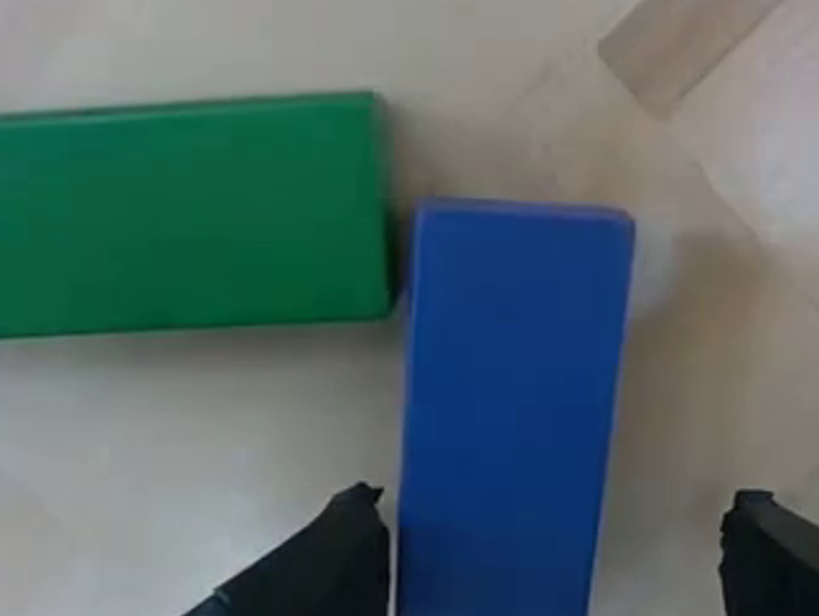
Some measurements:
After mirroring the image left-to-right, would the blue block @ 517,288 sit to the left or right of the green block @ 179,217? -> left
If the arm must approach the green block @ 179,217 from the side without crossing over the blue block @ 517,288 in the image, should it come from the right or left? -> left
